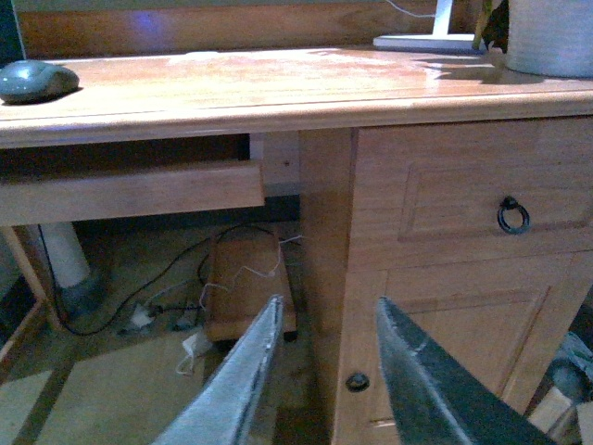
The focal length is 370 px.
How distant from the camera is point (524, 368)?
0.685 m

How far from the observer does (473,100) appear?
1.233 ft

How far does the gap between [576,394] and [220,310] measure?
2.905 ft

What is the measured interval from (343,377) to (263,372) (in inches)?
23.99

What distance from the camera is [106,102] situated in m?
0.389

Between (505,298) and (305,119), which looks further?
(505,298)

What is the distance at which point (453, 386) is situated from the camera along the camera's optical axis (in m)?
0.067

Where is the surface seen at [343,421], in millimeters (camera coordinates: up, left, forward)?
(-372, -89, 702)

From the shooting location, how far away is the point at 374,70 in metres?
0.514

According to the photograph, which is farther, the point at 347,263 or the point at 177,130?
the point at 347,263

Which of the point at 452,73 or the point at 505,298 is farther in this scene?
the point at 505,298

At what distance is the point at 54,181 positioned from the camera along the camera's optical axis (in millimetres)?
364

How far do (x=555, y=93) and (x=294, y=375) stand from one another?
846 mm

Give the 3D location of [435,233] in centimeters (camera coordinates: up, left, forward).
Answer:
(-0.8, -17.7, 47.2)

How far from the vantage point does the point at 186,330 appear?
1131mm

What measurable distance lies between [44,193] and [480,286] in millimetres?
565

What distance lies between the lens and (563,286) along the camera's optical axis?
0.567m
